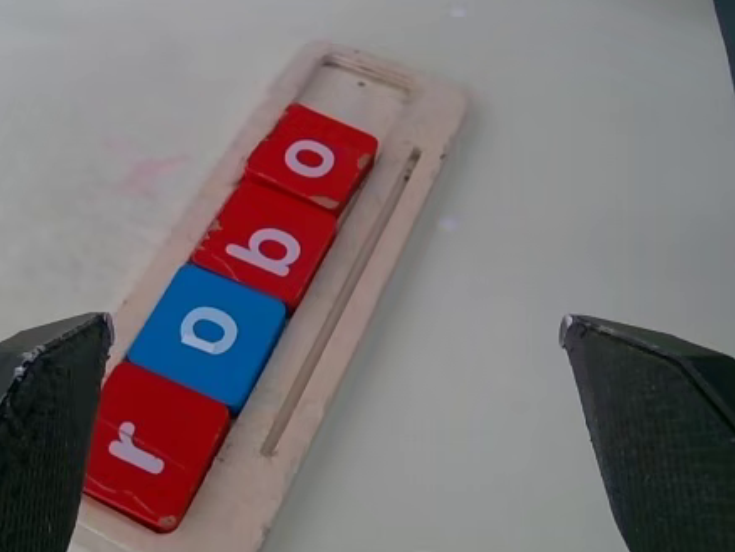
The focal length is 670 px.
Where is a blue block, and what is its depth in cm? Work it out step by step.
Pixel: (208, 336)
Endpoints: (155, 307), (265, 360)
Apparent span = sqrt((265 - 155)^2 + (360 - 307)^2) = 122 px
True span ≈ 3.2 cm
Distance from the camera = focal length * true span / apparent span = 670 * 3.2 / 122 = 17.6 cm
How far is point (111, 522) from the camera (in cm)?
15.1
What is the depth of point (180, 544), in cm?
14.9
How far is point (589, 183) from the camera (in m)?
0.21
